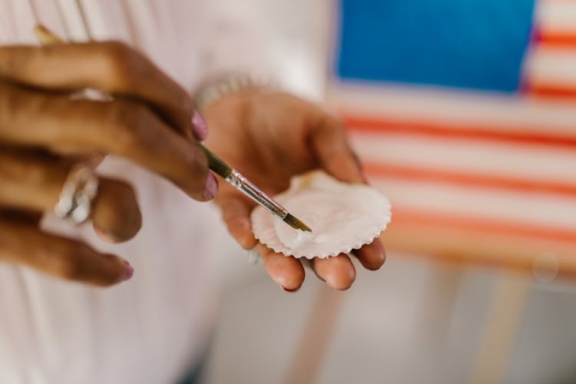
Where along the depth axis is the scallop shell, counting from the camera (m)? 0.499
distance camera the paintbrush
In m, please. 0.400
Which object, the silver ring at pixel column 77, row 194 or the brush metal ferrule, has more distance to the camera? brush metal ferrule
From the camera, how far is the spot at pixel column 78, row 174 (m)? 0.312
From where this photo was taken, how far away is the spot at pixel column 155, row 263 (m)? 0.489
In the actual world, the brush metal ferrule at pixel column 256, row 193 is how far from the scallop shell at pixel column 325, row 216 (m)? 0.080
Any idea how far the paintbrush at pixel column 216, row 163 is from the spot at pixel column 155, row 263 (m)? 0.114
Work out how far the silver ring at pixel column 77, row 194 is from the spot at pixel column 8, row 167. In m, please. 0.027
